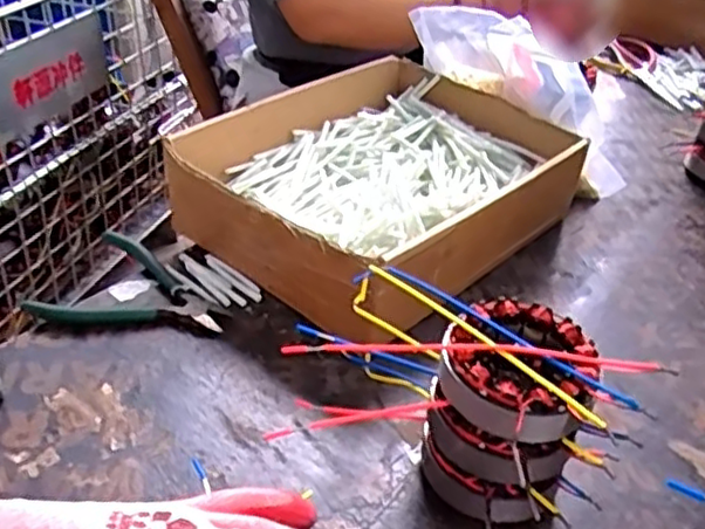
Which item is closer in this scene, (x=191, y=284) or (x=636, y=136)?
(x=191, y=284)

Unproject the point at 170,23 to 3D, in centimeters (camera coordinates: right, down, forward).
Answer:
(-30.6, -40.4, 126.0)

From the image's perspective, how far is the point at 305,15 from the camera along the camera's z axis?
3.069ft

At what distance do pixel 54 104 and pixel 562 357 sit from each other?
36.68 inches

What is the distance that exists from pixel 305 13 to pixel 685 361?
0.607m

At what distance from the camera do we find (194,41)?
49.32 inches

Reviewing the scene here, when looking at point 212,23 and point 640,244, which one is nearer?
point 640,244

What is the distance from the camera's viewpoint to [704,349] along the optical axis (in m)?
0.610

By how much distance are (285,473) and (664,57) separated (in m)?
0.891

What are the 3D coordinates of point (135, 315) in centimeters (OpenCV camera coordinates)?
(-16.7, 3.9, 57.7)

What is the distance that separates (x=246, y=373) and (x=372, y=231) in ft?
0.458

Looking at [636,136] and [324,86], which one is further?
[636,136]

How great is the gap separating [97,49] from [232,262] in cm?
76.7

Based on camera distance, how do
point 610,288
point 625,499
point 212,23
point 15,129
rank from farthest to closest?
1. point 212,23
2. point 15,129
3. point 610,288
4. point 625,499

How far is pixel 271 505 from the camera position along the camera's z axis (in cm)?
39.1

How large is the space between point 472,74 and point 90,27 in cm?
70.9

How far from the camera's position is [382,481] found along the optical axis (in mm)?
477

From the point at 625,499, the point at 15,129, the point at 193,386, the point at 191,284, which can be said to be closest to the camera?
the point at 625,499

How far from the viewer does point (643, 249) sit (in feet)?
2.350

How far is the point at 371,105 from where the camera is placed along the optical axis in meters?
0.777

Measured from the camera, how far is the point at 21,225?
112.9 centimetres

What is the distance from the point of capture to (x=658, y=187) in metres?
0.812

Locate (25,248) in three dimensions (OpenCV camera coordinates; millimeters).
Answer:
(-501, -24, 1149)
